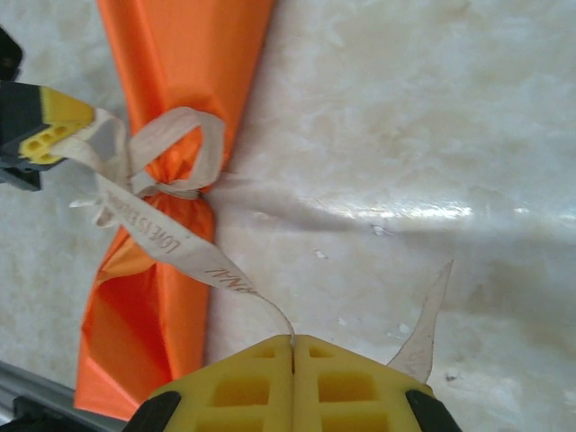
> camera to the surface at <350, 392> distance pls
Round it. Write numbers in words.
Seven centimetres
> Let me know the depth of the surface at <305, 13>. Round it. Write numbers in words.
Twenty-eight centimetres
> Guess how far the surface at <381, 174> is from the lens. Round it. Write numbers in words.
Twenty-six centimetres
